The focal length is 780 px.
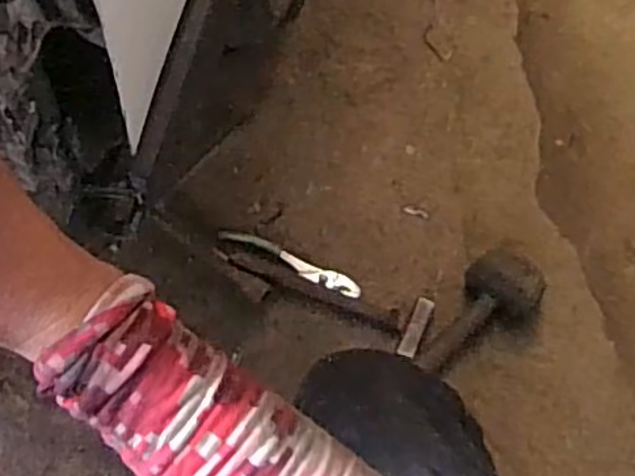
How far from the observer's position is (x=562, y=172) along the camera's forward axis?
1.127 metres

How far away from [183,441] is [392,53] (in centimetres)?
98.7

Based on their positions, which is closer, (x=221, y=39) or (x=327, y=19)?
(x=221, y=39)

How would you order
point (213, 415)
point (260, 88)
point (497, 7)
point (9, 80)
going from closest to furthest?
point (213, 415) < point (9, 80) < point (260, 88) < point (497, 7)

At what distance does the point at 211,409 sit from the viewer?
0.308m

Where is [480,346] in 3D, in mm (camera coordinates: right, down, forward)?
(202, 135, 976)

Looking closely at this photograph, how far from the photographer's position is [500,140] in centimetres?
112.4

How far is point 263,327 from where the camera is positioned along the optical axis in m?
0.968

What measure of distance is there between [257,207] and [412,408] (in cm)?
48.1

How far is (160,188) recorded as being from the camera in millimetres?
1052

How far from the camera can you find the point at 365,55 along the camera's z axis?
120.4cm

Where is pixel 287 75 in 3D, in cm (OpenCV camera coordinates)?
(-4.5, -24.3, 117.7)

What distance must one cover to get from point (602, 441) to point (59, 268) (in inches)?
31.34

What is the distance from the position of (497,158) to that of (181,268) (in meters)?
0.465

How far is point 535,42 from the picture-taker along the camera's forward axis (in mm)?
1246

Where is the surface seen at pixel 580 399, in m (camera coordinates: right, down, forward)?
(0.313, 0.193, 0.944)

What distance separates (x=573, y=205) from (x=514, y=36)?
0.310 meters

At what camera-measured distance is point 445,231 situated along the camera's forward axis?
1046 millimetres

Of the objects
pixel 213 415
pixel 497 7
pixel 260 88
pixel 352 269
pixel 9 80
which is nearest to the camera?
pixel 213 415

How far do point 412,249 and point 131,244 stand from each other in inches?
14.55

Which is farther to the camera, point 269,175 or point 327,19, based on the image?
point 327,19

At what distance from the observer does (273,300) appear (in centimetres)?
98.0

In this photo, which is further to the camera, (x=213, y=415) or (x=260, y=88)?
(x=260, y=88)
